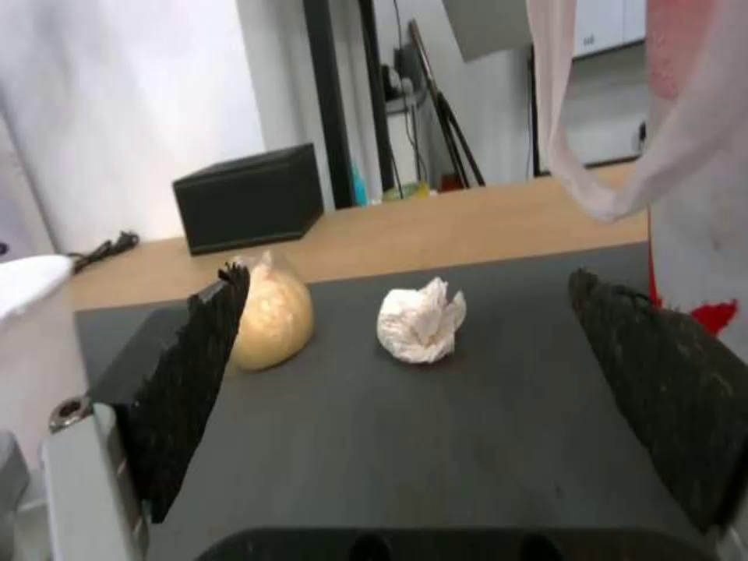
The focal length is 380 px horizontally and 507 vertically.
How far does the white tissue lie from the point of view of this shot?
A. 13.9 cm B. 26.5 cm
B. 26.5 cm
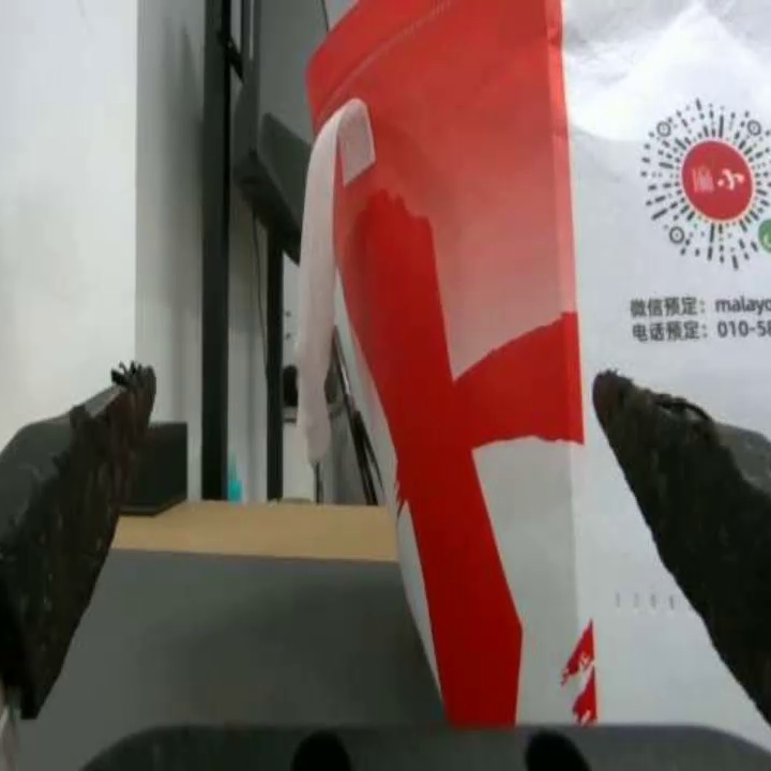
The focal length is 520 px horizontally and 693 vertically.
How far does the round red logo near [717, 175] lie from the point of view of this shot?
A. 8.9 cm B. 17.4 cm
B. 17.4 cm
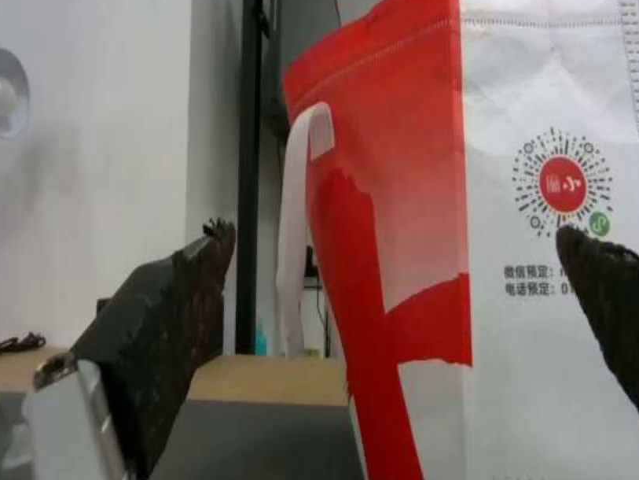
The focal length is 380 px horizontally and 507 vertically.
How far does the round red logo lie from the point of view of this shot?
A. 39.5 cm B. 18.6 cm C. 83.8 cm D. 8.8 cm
B. 18.6 cm
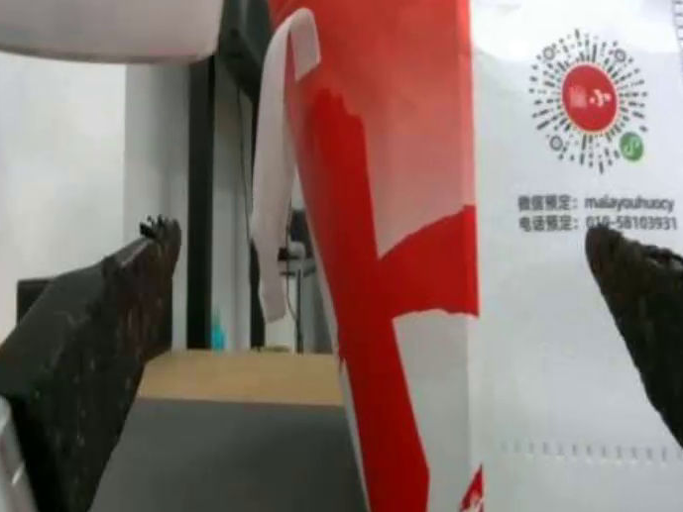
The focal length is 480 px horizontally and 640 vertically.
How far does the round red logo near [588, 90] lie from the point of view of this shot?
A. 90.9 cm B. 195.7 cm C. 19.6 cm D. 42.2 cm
C. 19.6 cm
